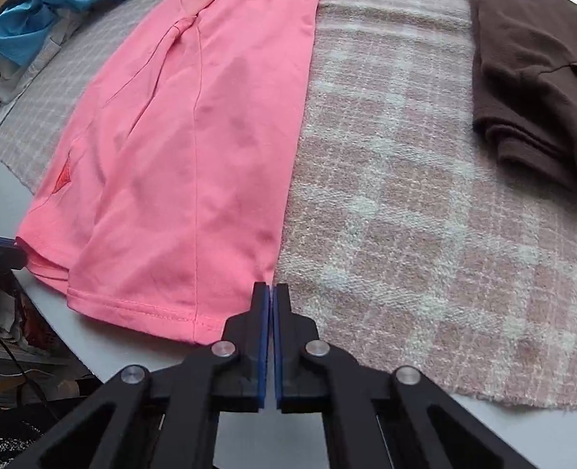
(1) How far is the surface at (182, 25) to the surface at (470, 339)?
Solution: 0.346 meters.
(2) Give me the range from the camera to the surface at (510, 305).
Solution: 0.110 meters.
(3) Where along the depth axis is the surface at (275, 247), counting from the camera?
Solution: 0.142 meters.
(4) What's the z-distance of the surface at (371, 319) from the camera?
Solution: 0.124 meters.
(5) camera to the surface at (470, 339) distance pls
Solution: 0.110 meters.
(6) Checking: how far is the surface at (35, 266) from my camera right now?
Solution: 0.168 meters.
